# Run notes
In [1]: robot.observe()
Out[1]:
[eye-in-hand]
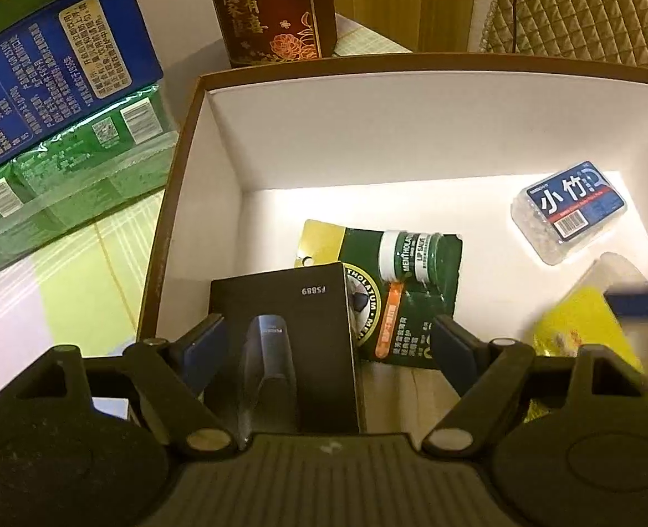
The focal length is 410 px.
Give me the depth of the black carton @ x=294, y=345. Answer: 21 cm
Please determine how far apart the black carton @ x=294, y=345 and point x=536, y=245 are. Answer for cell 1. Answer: 19 cm
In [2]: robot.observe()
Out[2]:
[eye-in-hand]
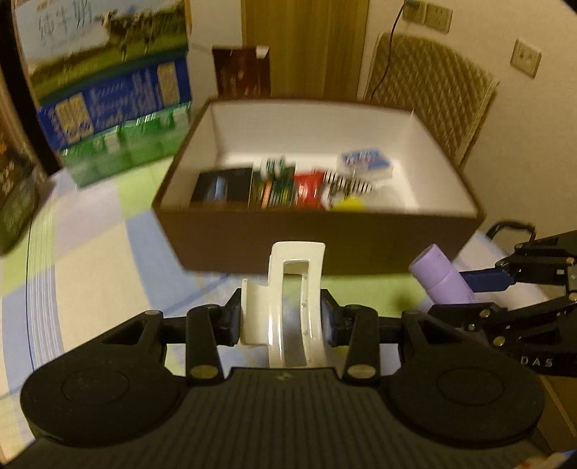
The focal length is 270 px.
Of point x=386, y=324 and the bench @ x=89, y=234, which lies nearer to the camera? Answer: point x=386, y=324
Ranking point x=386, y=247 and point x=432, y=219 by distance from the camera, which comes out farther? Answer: point x=386, y=247
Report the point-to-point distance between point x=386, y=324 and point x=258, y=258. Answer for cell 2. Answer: 20 cm
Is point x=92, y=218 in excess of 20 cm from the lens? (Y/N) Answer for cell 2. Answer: Y
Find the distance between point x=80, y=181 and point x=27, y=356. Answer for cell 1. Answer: 15 cm
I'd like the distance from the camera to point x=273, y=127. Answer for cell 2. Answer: 42 cm
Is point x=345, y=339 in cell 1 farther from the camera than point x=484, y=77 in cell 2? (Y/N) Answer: N
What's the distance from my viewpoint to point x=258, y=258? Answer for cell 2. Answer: 28 cm
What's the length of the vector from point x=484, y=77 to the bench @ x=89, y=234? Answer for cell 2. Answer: 97 cm
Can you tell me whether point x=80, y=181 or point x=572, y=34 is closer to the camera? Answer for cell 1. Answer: point x=80, y=181
